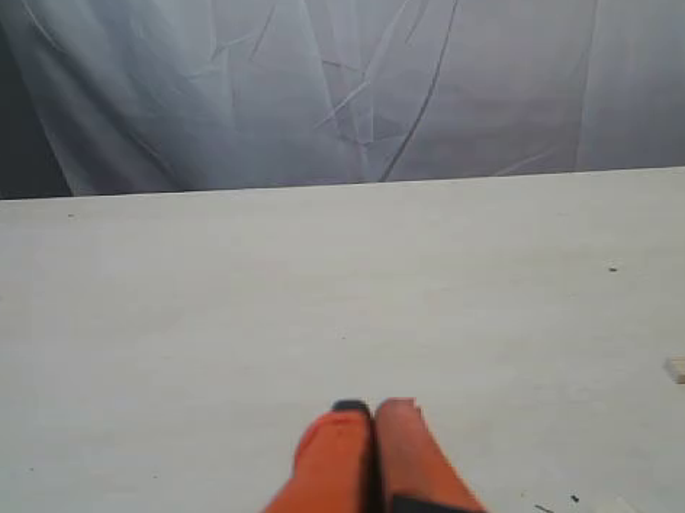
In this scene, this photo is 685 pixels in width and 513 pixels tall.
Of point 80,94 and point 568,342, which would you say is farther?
point 80,94

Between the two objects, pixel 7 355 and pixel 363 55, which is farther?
pixel 363 55

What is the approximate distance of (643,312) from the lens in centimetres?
49.1

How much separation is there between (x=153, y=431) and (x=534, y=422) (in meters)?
0.211

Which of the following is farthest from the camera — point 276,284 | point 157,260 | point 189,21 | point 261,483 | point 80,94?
point 80,94

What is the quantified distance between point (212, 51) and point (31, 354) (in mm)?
414

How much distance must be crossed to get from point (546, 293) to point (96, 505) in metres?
0.327

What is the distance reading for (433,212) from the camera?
2.103 ft

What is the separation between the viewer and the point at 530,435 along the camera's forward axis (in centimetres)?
38.7

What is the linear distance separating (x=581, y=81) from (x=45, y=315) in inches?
23.62

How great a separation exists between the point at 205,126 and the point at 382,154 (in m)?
0.202

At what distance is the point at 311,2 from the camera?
0.736 m

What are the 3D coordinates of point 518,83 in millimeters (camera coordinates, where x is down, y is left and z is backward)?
(-192, -196, -790)

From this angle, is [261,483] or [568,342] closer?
[261,483]

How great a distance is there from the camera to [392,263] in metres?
0.559

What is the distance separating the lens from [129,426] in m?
0.401

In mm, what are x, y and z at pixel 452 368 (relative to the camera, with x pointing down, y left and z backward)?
(70, -68, -440)

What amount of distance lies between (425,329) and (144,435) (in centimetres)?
18.9

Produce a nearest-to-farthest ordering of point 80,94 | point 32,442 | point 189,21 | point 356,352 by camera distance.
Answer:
point 32,442 < point 356,352 < point 189,21 < point 80,94

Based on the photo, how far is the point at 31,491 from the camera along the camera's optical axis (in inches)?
14.24

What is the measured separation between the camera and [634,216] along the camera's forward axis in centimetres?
62.6

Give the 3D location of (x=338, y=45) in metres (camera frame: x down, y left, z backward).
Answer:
(-0.223, 0.004, -0.759)

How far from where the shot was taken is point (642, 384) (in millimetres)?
422
